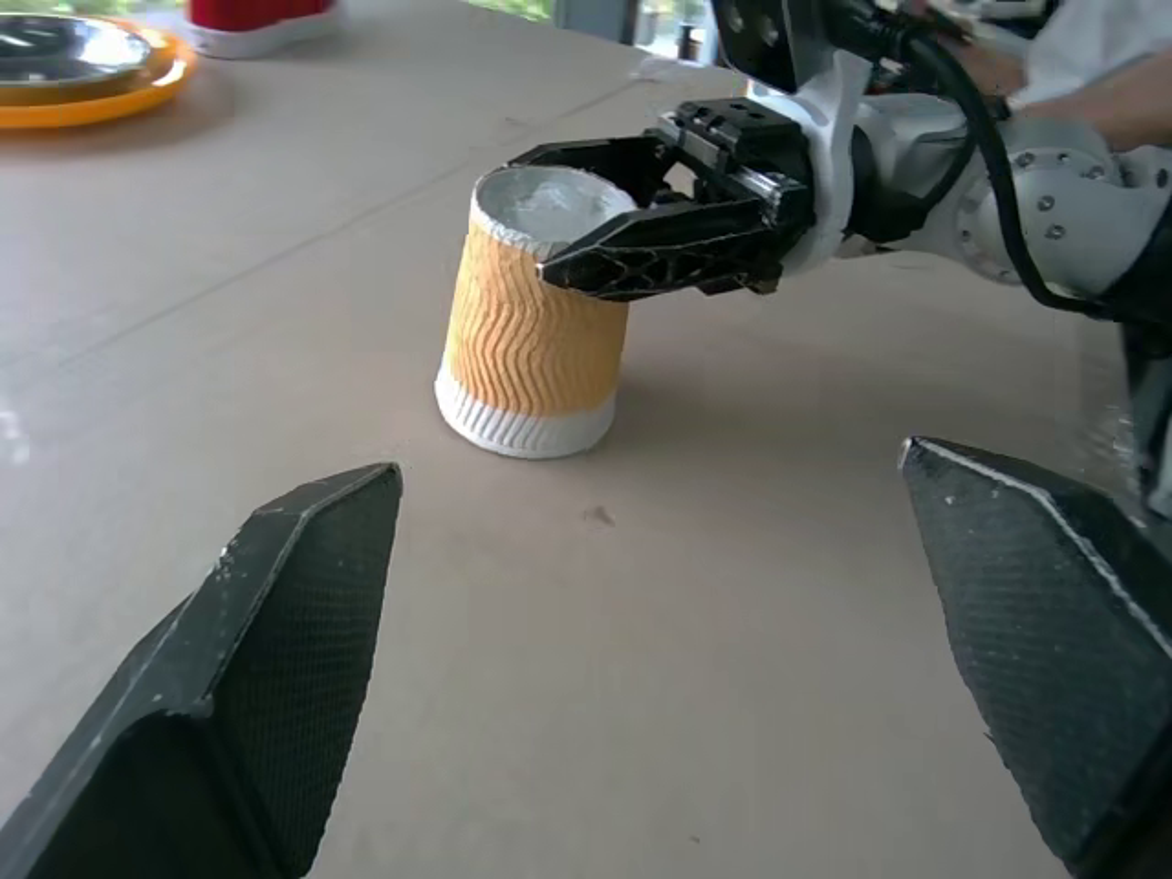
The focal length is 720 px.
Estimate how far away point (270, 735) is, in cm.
6.3
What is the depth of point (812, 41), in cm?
23.5
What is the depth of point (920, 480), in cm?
9.8
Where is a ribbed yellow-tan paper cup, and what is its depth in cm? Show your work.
Pixel: (526, 379)
Endpoints: (517, 456), (557, 166)
Size in pixels = √((557 − 517)² + (456 − 166)²) = 293 px
True size ≈ 11.1 cm
Depth = focal length × true size / size in pixels = 720 × 11.1 / 293 = 27.3 cm
